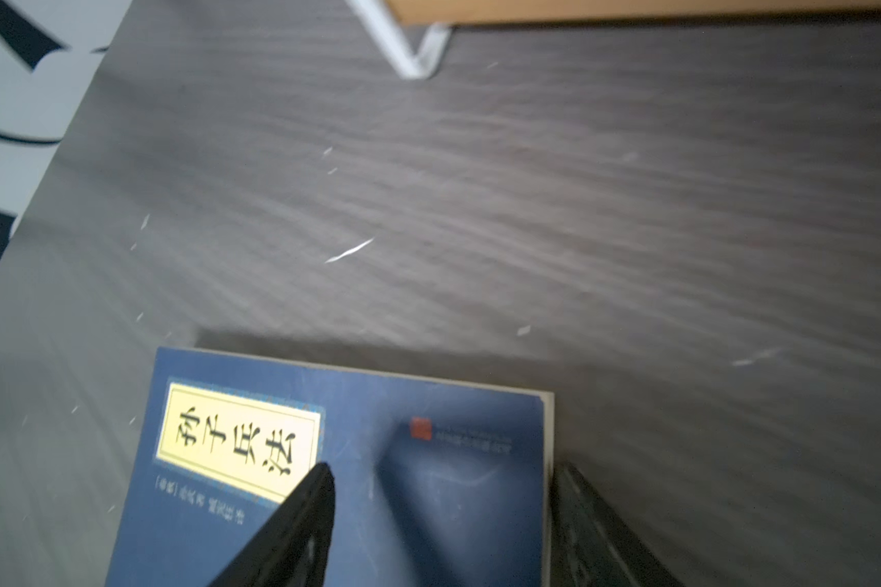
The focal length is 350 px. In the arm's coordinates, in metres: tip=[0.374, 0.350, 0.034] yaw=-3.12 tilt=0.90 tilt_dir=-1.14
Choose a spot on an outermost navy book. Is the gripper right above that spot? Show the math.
Outermost navy book: pixel (436, 453)
Spot straight below the gripper: (443, 479)
Offset right in the image ≈ -0.002 m
Offset up in the image ≈ 0.006 m
Image right, in the arm's axes = (cos(yaw), sin(yaw)) = (cos(-3.12), sin(-3.12)) = (-1.000, -0.022)
Image up, in the arm's axes = (-sin(yaw), cos(yaw)) = (0.022, -1.000)
Move = offset right * image right + offset up * image up = -0.002 * (-1.000, -0.022) + 0.006 * (0.022, -1.000) = (0.002, -0.006) m
Target = tip + move = (0.374, 0.350) + (0.002, -0.006) = (0.376, 0.344) m
Distance to move = sqrt(0.002^2 + (-0.006)^2) = 0.006 m
Lined up (within 0.02 m)? 0.006 < 0.02, so yes
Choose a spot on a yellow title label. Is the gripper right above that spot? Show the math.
Yellow title label: pixel (247, 442)
Spot straight below the gripper: (443, 479)
Offset right in the image ≈ -0.080 m
Offset up in the image ≈ 0.007 m
Image right, in the arm's axes = (cos(yaw), sin(yaw)) = (cos(-3.12), sin(-3.12)) = (-1.000, -0.022)
Image up, in the arm's axes = (-sin(yaw), cos(yaw)) = (0.022, -1.000)
Move = offset right * image right + offset up * image up = -0.080 * (-1.000, -0.022) + 0.007 * (0.022, -1.000) = (0.080, -0.005) m
Target = tip + move = (0.374, 0.350) + (0.080, -0.005) = (0.454, 0.345) m
Distance to move = sqrt(0.080^2 + (-0.005)^2) = 0.080 m
Lined up (within 0.02 m)? 0.080 >= 0.02, so no
